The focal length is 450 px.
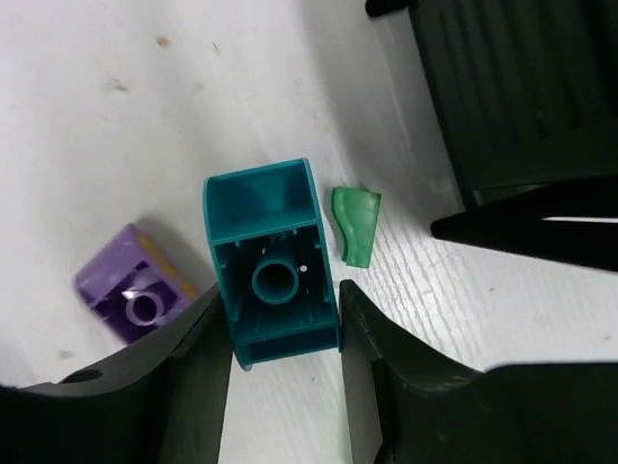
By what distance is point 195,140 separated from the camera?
0.635ft

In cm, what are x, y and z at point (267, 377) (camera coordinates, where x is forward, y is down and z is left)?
(20.0, 6.6, 1.9)

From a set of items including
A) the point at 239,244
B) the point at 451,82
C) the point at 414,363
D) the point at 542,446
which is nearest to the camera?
the point at 542,446

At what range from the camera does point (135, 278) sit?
17.5 centimetres

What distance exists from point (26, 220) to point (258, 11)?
0.136 m

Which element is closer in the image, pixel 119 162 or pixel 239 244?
pixel 239 244

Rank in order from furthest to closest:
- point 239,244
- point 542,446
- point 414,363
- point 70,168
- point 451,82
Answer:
point 70,168 > point 451,82 > point 239,244 > point 414,363 > point 542,446

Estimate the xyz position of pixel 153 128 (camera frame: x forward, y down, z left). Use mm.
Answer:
(192, -45, 68)

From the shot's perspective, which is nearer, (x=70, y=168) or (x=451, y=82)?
(x=451, y=82)

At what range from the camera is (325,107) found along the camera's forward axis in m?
0.196

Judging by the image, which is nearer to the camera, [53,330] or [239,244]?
[239,244]

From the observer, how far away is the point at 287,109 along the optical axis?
0.195m

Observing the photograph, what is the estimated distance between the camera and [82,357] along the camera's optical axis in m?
0.195

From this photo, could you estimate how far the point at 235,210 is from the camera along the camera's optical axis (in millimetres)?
136

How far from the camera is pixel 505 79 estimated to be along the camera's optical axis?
4.84 inches

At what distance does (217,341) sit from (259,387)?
0.315ft

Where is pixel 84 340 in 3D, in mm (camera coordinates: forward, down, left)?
(195, 48, 99)

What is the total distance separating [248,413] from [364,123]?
0.140 meters

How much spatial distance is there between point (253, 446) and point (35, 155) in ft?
0.529

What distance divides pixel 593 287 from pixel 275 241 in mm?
161

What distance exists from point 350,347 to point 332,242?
90mm

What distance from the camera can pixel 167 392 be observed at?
0.240 ft

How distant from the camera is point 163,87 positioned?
19.2 cm
